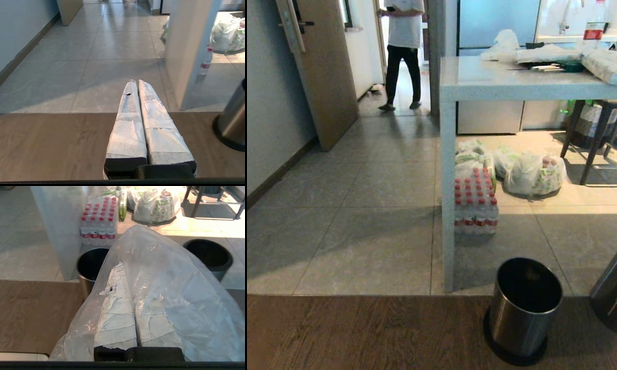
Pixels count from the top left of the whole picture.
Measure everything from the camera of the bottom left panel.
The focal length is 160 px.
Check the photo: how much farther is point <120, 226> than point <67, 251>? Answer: 0.49 m
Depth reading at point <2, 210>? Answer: 1.59 m
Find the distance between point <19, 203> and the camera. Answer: 1.71 m
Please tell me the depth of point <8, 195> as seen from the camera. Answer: 1.85 m
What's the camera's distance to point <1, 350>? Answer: 0.67 m
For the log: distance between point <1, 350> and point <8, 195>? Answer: 1.91 m
